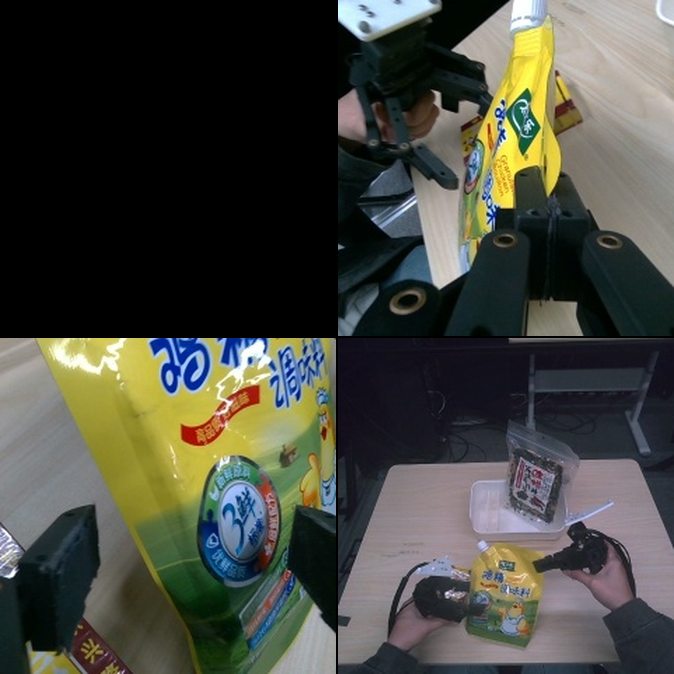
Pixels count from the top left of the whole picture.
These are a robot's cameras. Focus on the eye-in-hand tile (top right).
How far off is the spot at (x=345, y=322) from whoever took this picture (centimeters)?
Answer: ~37.8 cm
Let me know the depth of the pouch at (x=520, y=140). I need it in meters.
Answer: ~0.127 m
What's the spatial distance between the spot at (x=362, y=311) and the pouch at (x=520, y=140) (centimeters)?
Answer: ~38.7 cm
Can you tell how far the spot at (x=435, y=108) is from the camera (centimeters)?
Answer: ~30.0 cm
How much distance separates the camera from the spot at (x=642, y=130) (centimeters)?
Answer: ~24.6 cm
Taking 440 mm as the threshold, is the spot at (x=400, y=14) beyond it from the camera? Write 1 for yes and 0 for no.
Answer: 0
